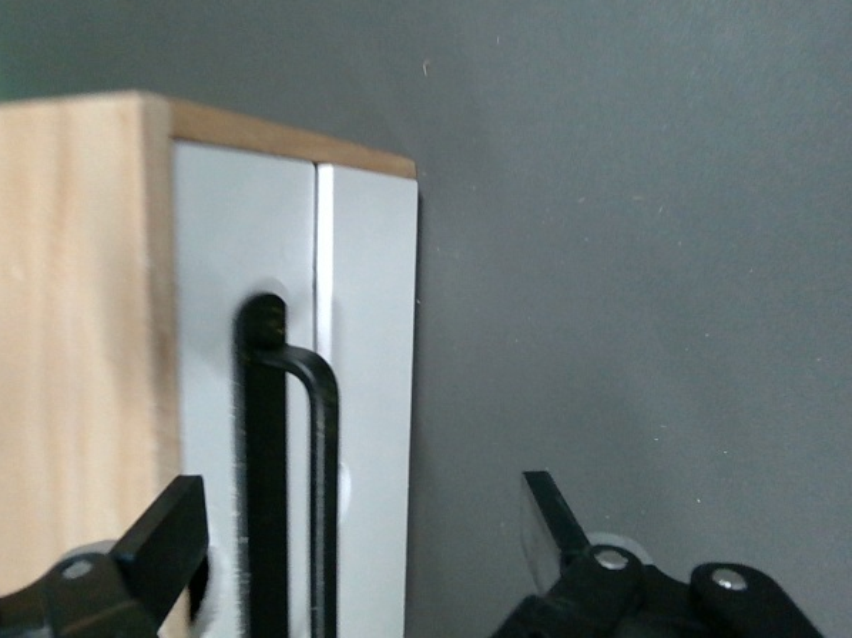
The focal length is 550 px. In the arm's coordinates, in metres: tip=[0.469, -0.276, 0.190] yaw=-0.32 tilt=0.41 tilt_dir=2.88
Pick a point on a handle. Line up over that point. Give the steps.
Handle: pixel (264, 356)
Going straight down, the gripper lands at: (512, 367)
Gap right in the picture ~ -0.060 m
Gap up in the picture ~ 0.036 m
Picture right, in the arm's axes = (cos(yaw), sin(yaw)) = (cos(-0.32), sin(-0.32)) = (0.949, -0.315)
Picture up, in the arm's axes = (-sin(yaw), cos(yaw)) = (0.315, 0.949)
Move = gap right * picture right + gap up * picture up = -0.060 * (0.949, -0.315) + 0.036 * (0.315, 0.949) = (-0.046, 0.053) m
New position = tip + move = (0.469, -0.276) + (-0.046, 0.053) = (0.423, -0.223) m
Length of the move = sqrt((-0.046)**2 + 0.053**2) = 0.070 m
Lined up to begin with (within 0.02 m)? 0.070 >= 0.02, so no
